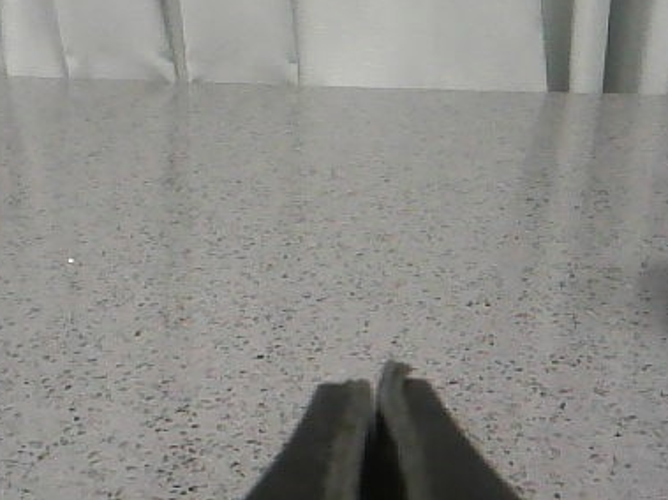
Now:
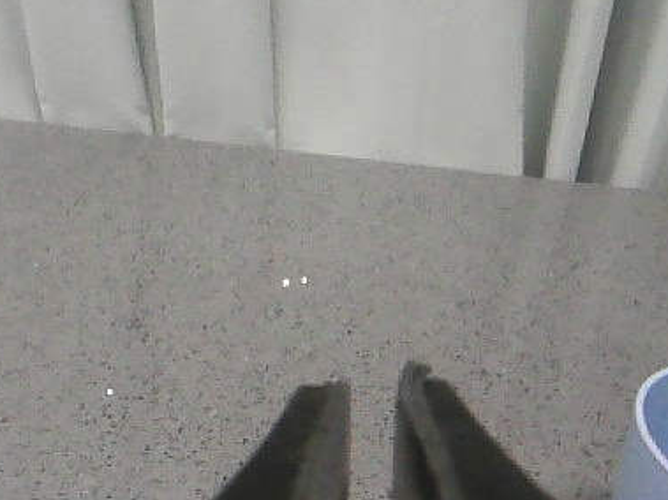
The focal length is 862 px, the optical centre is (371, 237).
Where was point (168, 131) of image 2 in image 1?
[191, 75]
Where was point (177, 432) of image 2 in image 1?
[216, 242]
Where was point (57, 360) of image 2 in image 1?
[90, 205]
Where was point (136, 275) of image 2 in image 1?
[166, 156]
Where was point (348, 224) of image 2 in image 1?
[376, 122]
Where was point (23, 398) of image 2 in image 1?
[57, 228]
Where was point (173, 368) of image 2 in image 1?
[209, 207]
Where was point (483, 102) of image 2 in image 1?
[501, 15]
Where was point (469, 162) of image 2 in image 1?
[493, 82]
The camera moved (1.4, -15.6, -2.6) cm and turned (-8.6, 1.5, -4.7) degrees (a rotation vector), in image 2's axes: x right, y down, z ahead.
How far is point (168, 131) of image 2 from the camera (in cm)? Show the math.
Same point in image 1: (191, 75)
Lens distortion: small
Without the rotation = (191, 75) rotated by (8.6, -1.5, 4.7) degrees = (179, -81)
Shift in y = -81 - 131 = -212 px
Pixels from centre = -81 - 237 = -318 px
Depth = (focal length · move down - pixels from centre · move ahead) / shift = (862 · (-15.6) - (-318) · (-2.6)) / (-212) = (-13447.2 - 826.8) / (-212) = -14274 / (-212) = 67.3 cm
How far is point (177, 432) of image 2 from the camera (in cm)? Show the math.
Same point in image 1: (216, 242)
Lens distortion: small
Without the rotation = (216, 242) rotated by (8.6, -1.5, 4.7) degrees = (196, 98)
Shift in y = 98 - 432 = -334 px
Pixels from centre = 98 - 237 = -139 px
Depth = (focal length · move down - pixels from centre · move ahead) / shift = (862 · (-15.6) - (-139) · (-2.6)) / (-334) = (-13447.2 - 361.4) / (-334) = -13808.6 / (-334) = 41.3 cm
